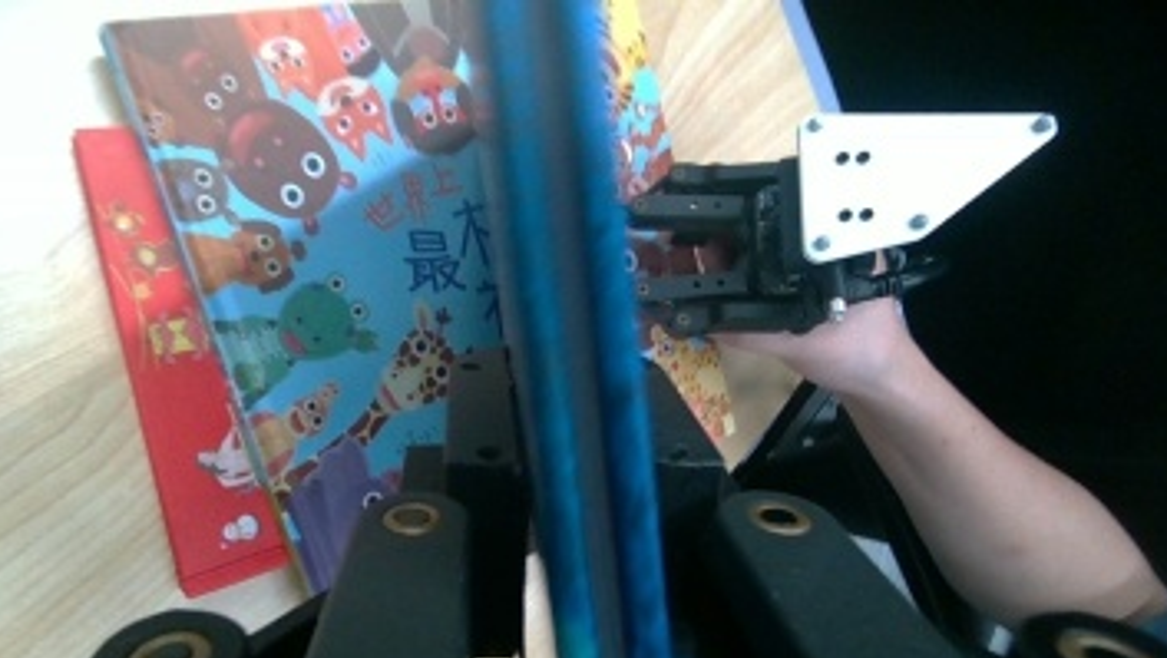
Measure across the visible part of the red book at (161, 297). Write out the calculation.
Real size: about 17.7 cm
Edge pixels: (116, 127), (237, 584)
Size in the image = sqrt((237 - 116)^2 + (584 - 127)^2) = 473 px
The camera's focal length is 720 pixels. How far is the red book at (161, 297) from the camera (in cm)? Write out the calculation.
Depth = focal length * real size / size in the image = 720 * 17.7 / 473 = 26.9 cm
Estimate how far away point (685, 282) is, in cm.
32.0
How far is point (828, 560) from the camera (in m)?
0.068
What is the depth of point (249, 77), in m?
0.273
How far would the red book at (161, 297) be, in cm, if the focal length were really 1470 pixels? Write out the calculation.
Depth = focal length * real size / size in the image = 1470 * 17.7 / 473 = 55.0 cm
